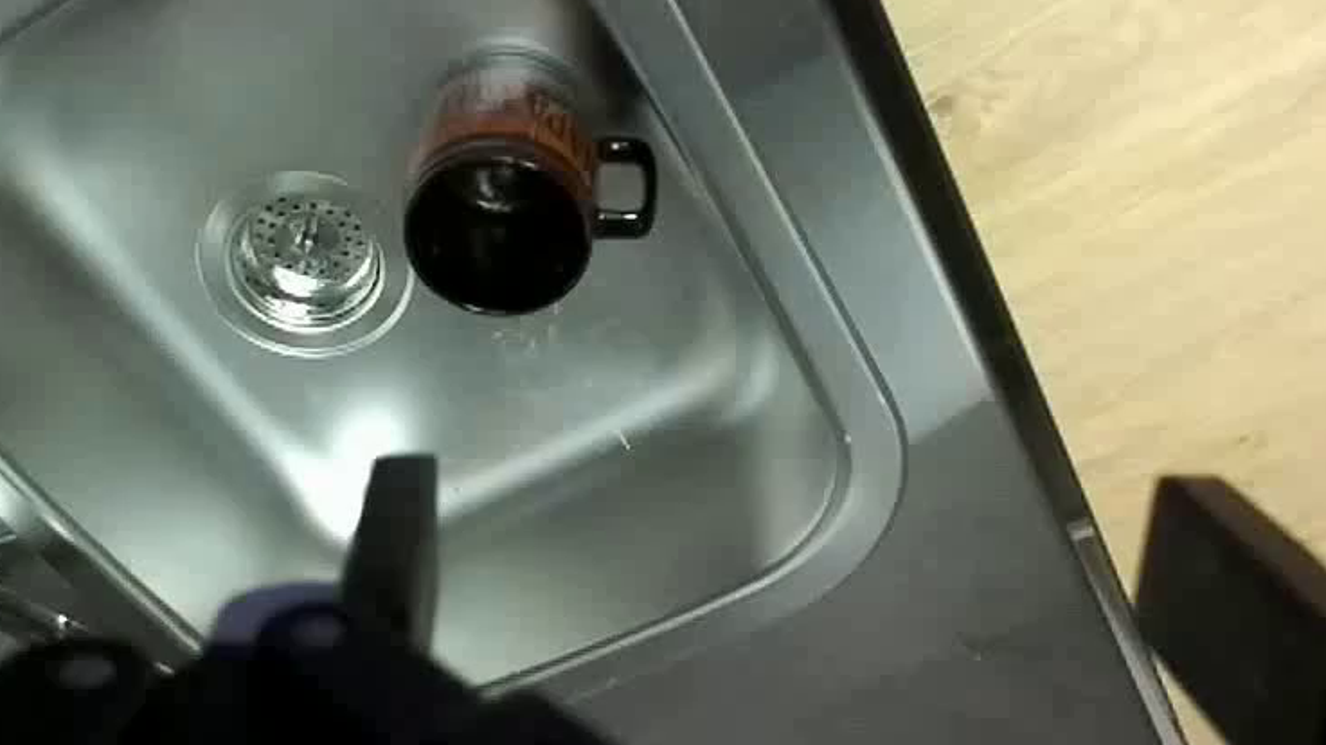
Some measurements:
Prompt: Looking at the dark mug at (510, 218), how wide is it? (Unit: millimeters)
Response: 102 millimeters

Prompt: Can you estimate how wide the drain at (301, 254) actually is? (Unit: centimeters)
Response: 8.4 centimeters

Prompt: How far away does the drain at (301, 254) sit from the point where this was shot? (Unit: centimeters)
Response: 72.8 centimeters

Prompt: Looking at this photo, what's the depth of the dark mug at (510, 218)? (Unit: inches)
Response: 23.5 inches

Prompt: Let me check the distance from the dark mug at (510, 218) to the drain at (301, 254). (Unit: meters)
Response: 0.174 meters

